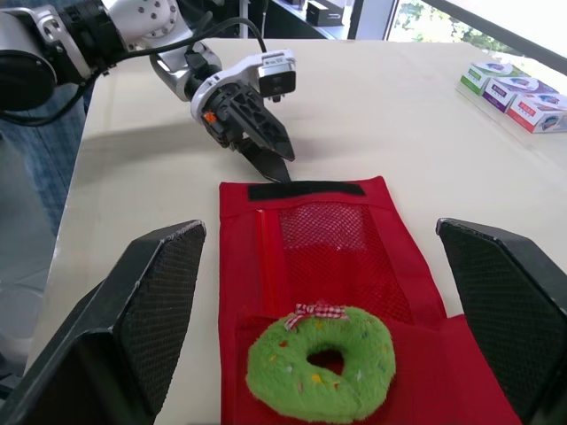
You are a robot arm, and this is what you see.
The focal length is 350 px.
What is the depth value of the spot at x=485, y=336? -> Maybe 7.9 centimetres.
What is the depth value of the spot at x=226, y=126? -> Maybe 35.0 centimetres.
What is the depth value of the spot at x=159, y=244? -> Maybe 7.4 centimetres.
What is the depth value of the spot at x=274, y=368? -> Maybe 18.8 centimetres.
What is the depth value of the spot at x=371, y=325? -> Maybe 20.9 centimetres.
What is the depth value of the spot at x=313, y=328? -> Maybe 20.5 centimetres.
